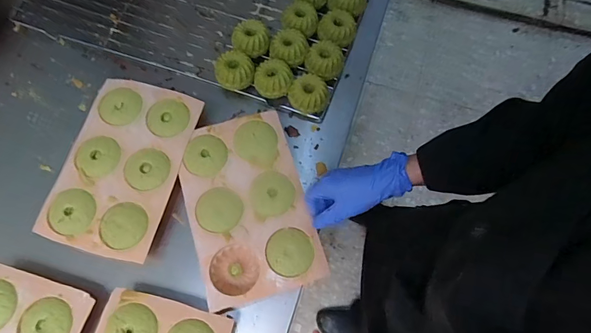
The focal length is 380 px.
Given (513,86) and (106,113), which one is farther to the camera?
(513,86)

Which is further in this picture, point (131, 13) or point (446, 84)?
point (446, 84)

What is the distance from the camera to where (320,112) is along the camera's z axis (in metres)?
0.633

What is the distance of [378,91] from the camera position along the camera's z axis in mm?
1524

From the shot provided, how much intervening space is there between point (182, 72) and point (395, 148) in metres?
0.983

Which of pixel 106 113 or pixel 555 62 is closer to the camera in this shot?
pixel 106 113

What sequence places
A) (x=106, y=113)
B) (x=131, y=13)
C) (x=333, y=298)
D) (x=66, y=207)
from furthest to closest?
(x=333, y=298) → (x=131, y=13) → (x=106, y=113) → (x=66, y=207)

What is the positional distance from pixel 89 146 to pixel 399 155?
0.463 metres

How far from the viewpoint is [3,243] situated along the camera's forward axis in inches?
28.48

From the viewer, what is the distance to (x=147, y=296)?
51.8cm

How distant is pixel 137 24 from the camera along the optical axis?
69.0 cm

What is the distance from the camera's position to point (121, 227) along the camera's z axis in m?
0.544

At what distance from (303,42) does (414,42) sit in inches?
43.48

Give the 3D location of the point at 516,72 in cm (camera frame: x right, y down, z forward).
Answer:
(90.2, -38.6, 154.3)

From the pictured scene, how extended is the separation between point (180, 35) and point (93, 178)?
0.972 feet

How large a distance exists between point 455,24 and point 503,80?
31.6cm

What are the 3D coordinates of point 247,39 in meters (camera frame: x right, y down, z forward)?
(-0.082, -0.214, 0.638)

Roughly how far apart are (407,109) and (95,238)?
124.3 cm

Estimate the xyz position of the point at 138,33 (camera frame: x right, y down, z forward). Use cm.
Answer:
(-28.4, -24.0, 68.4)

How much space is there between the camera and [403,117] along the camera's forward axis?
1.476 meters

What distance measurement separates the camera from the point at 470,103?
1499 mm

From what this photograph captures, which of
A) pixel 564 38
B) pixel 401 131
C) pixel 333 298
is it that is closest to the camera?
pixel 333 298

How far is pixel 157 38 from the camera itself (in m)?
0.682
